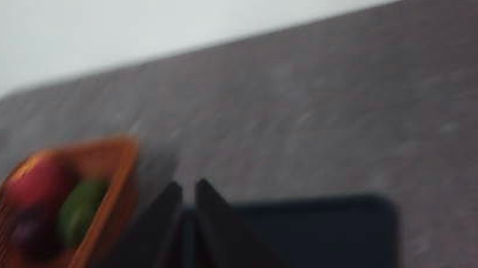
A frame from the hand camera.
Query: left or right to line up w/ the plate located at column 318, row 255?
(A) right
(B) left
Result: A
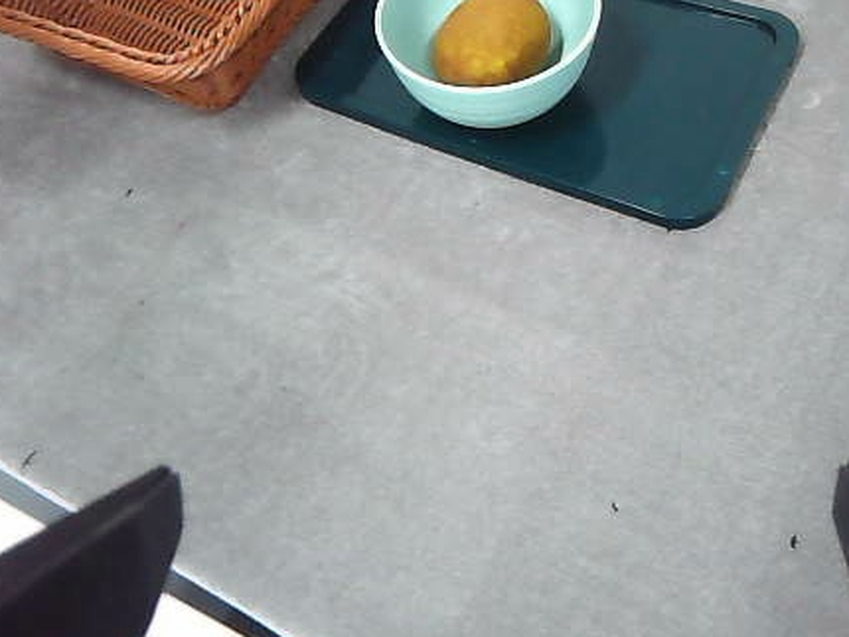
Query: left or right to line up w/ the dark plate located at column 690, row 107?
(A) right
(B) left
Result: A
